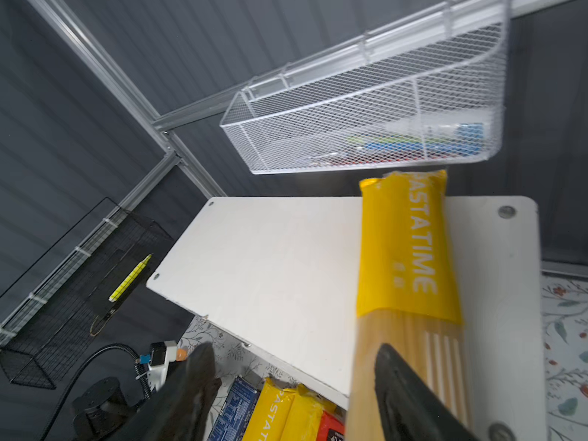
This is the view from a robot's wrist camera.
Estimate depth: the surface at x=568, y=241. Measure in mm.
428 mm.
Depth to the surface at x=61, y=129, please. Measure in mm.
615 mm.
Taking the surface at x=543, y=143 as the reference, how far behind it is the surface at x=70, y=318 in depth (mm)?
295 mm.
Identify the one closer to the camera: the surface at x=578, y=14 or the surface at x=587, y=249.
The surface at x=578, y=14.
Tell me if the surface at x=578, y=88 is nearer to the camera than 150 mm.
No.
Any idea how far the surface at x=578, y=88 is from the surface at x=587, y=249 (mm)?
295 mm.
